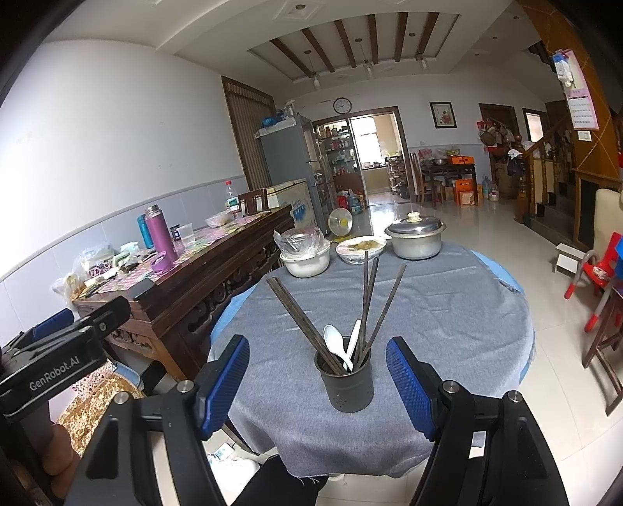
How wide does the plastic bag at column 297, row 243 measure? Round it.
Roughly 11 cm.
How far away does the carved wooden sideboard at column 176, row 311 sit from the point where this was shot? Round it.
That's 54 cm.
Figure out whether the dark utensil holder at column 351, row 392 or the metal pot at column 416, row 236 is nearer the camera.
Going with the dark utensil holder.
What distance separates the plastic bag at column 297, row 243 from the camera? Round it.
Depth: 78 cm.
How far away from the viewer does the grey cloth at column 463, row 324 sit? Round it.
It's roughly 43 cm from the lens.
